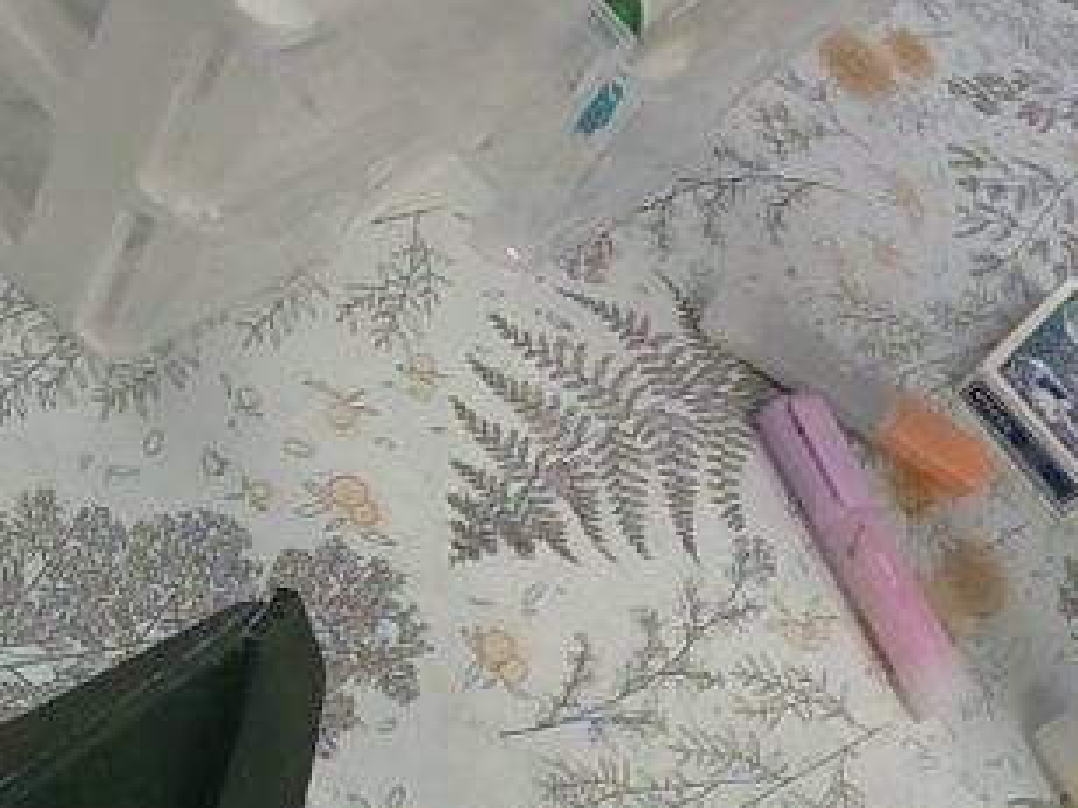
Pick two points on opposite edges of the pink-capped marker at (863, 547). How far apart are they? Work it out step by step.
Actual size ~ 11.8 cm
Opposite edges: (781, 400), (955, 712)
Size in pixels = sqrt((955 - 781)**2 + (712 - 400)**2) = 357 px
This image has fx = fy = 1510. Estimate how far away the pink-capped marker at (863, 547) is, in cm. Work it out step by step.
Depth = focal length * actual size / size in pixels = 1510 * 11.8 / 357 = 49.9 cm
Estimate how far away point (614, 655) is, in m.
0.442
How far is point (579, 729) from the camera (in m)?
0.424
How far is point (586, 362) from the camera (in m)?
0.490
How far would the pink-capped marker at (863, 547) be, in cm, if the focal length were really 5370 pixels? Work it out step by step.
Depth = focal length * actual size / size in pixels = 5370 * 11.8 / 357 = 177.5 cm
